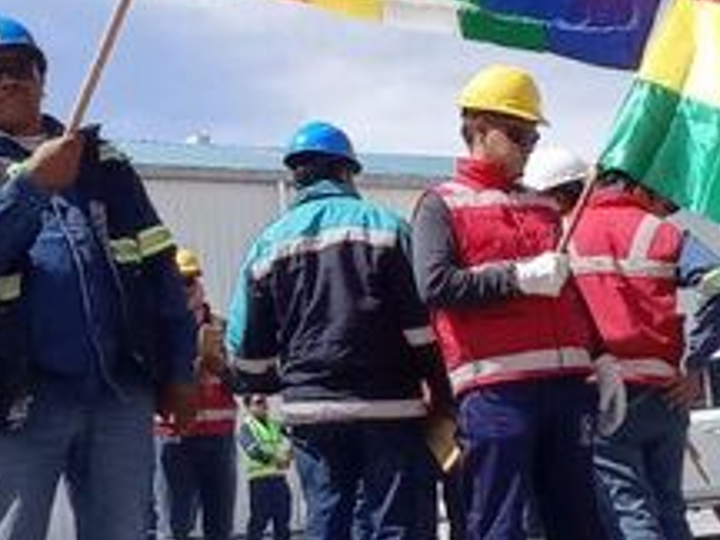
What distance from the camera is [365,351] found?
543cm

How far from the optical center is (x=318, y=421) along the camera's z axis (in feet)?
17.9

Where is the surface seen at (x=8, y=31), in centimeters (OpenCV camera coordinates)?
(-104, -70, 394)

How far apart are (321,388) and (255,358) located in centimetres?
53

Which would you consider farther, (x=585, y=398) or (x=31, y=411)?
(x=585, y=398)

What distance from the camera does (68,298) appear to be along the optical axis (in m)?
3.79

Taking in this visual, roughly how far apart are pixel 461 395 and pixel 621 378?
3.27ft

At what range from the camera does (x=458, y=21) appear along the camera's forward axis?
459cm

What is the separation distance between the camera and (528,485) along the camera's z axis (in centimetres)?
492

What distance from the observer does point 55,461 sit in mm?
3806

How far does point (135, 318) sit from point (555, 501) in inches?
71.2

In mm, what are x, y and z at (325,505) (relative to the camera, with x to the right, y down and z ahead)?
(-145, 917, 5514)

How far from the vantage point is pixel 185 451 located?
27.0 ft

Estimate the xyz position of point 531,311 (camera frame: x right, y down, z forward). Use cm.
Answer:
(59, 14, 486)

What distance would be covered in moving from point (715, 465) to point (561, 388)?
421 inches

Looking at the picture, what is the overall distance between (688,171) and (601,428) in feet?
3.84

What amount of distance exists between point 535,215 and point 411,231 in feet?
1.46

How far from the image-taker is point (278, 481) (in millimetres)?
14124

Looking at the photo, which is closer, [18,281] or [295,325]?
[18,281]

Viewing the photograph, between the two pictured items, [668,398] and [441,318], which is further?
[668,398]

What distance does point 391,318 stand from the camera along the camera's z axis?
5.53m

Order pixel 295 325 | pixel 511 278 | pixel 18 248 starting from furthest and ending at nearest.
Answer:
1. pixel 295 325
2. pixel 511 278
3. pixel 18 248

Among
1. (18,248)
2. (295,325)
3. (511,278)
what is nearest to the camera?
(18,248)
